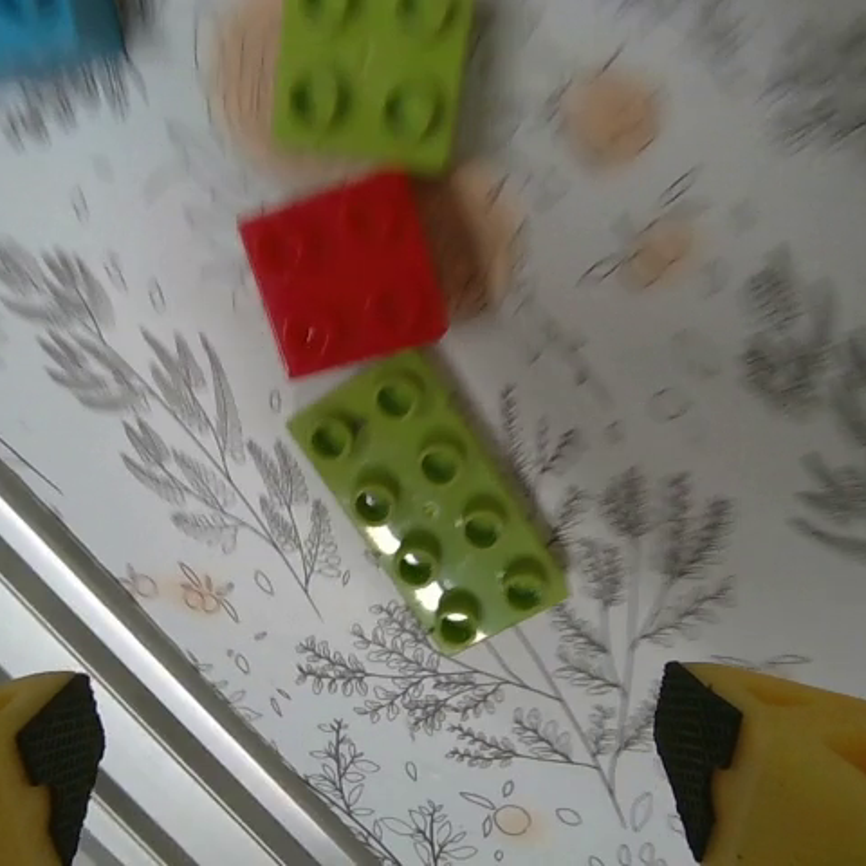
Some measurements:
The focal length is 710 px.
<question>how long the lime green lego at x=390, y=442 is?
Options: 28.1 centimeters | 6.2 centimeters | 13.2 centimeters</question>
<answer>6.2 centimeters</answer>
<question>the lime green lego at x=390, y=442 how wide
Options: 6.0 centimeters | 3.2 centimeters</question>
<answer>3.2 centimeters</answer>
